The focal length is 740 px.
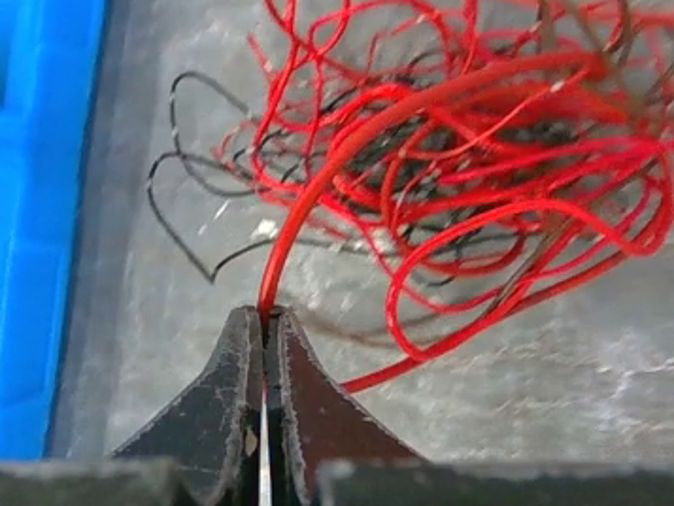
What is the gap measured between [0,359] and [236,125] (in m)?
0.14

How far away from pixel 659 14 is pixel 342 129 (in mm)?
112

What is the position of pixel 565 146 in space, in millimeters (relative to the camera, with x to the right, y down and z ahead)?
(72, -34, 240)

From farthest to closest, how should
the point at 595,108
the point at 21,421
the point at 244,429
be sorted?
the point at 21,421 > the point at 595,108 > the point at 244,429

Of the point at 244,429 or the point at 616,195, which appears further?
the point at 616,195

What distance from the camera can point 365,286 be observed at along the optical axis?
286mm

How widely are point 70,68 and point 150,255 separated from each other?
87 mm

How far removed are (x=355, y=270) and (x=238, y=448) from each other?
206 mm

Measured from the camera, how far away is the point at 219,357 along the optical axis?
0.381ft

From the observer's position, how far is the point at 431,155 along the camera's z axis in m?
0.24

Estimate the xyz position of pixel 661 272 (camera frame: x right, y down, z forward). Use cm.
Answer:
(10.4, 0.6, 24.5)

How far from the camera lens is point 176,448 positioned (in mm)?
81

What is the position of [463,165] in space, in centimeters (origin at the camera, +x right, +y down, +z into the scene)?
(4.2, -2.9, 25.1)

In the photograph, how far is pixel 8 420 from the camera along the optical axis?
0.997ft

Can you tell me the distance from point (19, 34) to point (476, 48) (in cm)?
17.6

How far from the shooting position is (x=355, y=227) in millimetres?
286

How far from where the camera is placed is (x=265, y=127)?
0.974ft

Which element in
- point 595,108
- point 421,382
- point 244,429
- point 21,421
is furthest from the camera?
point 21,421

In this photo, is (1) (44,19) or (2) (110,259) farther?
(2) (110,259)

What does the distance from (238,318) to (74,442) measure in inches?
9.80

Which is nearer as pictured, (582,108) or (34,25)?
(582,108)

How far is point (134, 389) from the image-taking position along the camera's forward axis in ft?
1.09

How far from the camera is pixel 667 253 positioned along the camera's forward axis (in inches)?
9.61
